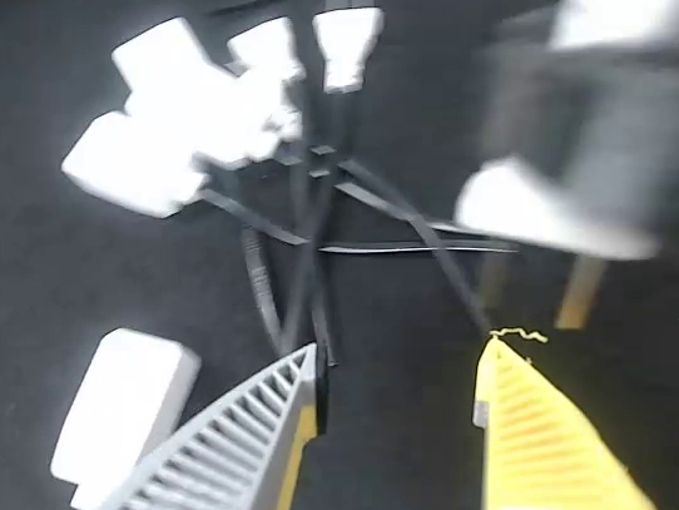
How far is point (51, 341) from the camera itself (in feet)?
0.742

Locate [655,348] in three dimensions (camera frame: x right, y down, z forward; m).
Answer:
(0.105, 0.031, 0.188)

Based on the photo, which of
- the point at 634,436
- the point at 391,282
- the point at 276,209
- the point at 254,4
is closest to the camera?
the point at 634,436

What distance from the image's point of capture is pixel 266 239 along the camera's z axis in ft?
0.752

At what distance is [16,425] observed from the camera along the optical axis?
0.703 feet

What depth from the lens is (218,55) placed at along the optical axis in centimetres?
27.4

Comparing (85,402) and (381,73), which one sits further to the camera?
(381,73)

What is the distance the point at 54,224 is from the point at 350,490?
0.167 metres

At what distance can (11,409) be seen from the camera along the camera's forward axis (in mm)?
217

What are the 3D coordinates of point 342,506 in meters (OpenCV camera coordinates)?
(0.001, 0.081, 0.184)

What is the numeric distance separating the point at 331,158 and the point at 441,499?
0.449ft

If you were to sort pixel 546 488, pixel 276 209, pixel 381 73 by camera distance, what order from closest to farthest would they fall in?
pixel 546 488
pixel 276 209
pixel 381 73

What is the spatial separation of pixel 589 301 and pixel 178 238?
0.523 feet

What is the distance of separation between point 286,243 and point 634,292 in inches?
5.06

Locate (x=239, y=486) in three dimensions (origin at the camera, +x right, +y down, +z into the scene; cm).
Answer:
(-1.5, 3.5, 8.7)

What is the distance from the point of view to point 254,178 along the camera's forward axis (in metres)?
0.242

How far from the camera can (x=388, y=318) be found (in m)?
0.207

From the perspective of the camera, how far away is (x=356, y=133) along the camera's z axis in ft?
0.797

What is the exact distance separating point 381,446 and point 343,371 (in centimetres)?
2.8

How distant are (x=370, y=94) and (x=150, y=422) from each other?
0.521 feet

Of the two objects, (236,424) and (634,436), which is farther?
(634,436)

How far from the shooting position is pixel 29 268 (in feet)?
0.794

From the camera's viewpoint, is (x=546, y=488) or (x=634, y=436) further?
(x=634, y=436)
